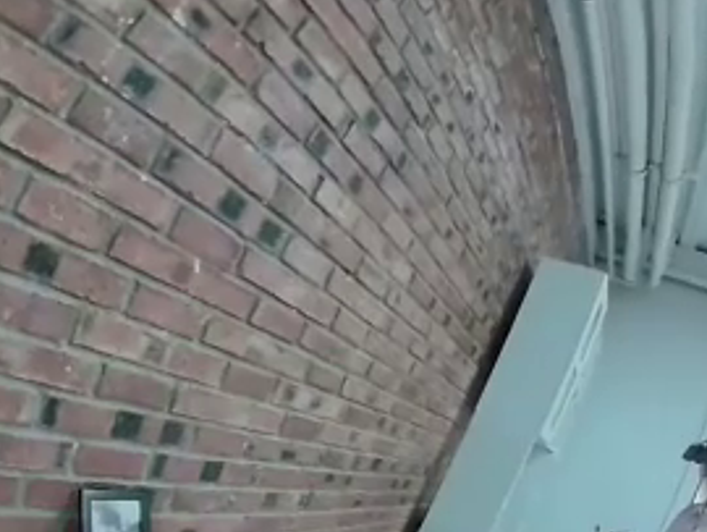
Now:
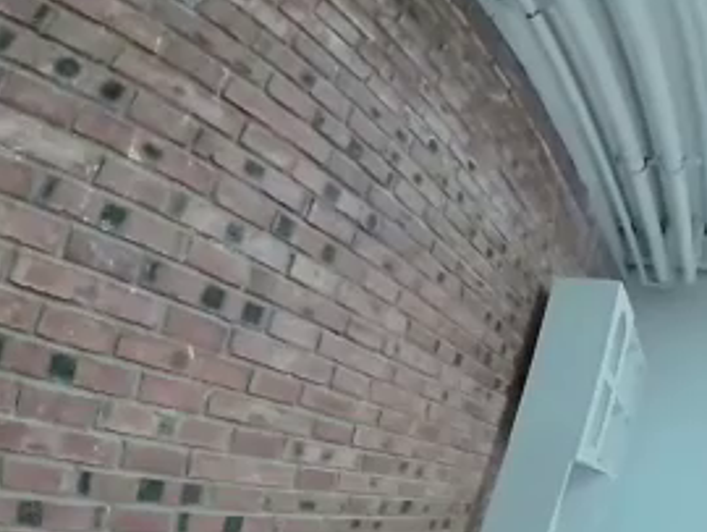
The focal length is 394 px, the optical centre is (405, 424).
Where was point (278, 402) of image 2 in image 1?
[279, 338]
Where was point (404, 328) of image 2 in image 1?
[408, 280]
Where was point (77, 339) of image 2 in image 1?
[65, 227]
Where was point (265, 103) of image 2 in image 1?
[329, 3]
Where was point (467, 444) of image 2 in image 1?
[438, 407]
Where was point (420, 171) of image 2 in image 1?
[453, 120]
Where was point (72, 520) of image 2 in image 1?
[30, 457]
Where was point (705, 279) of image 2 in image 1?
[667, 285]
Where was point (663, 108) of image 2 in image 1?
[681, 119]
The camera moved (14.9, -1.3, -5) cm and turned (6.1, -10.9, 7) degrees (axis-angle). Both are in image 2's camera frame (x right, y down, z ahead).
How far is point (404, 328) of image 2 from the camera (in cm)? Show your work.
Match in image 1: (408, 280)
Lens distortion: small
With the camera's turn undone = (408, 280) rotated by (-6.1, 10.9, -7) degrees = (468, 320)
Disparity in x = 468 − 404 = 64 px
Pixels from centre = 468 − 405 = 63 px
Depth = (focal length × move right − pixels from centre × move ahead) ÷ disparity = (394 × 14.9 − 63 × (-5)) ÷ 64 = (5870.6 − (-315)) ÷ 64 = 6185.6 ÷ 64 = 96.7 cm
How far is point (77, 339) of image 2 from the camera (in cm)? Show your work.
Match in image 1: (65, 227)
Lens distortion: too large to triangulate
Depth by eye ≈ 47.9 cm
